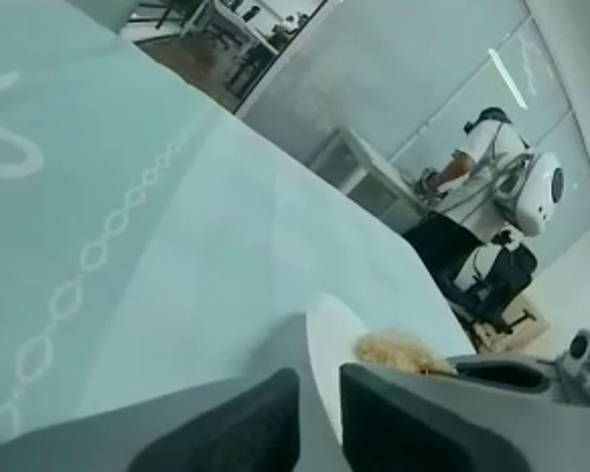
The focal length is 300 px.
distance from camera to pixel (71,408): 8.4 centimeters
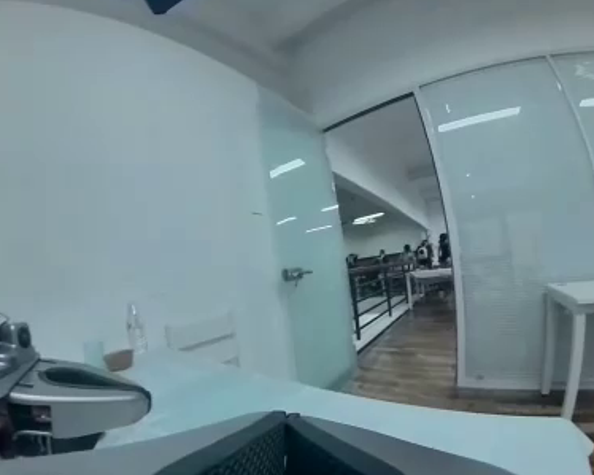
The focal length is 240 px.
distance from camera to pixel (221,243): 119.8 centimeters
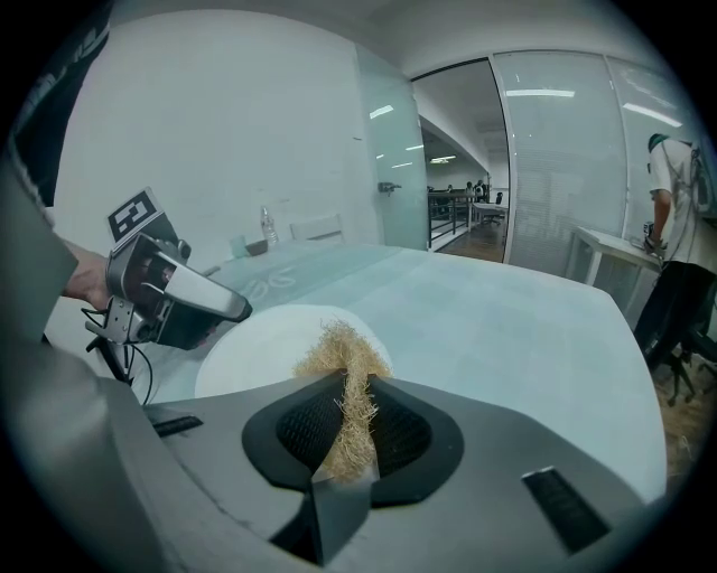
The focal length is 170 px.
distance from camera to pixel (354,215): 114.6 centimeters
